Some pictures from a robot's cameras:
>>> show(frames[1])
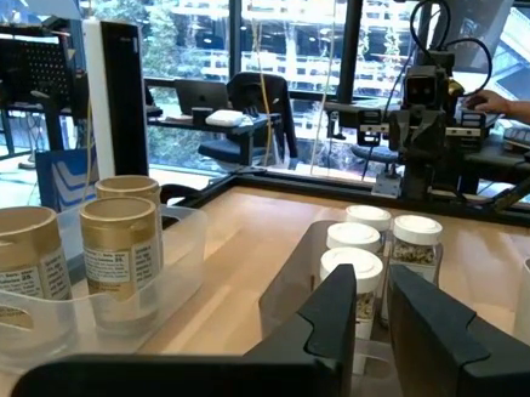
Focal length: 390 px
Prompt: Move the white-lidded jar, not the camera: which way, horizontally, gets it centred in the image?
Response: left

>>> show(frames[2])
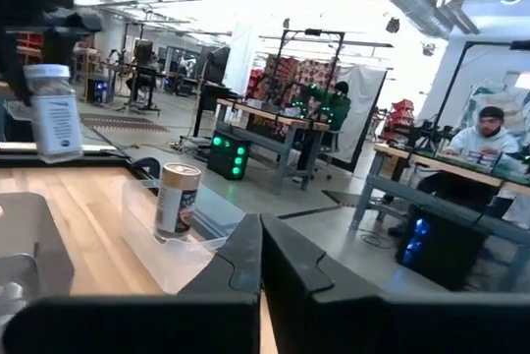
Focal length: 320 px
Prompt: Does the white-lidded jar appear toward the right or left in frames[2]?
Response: left

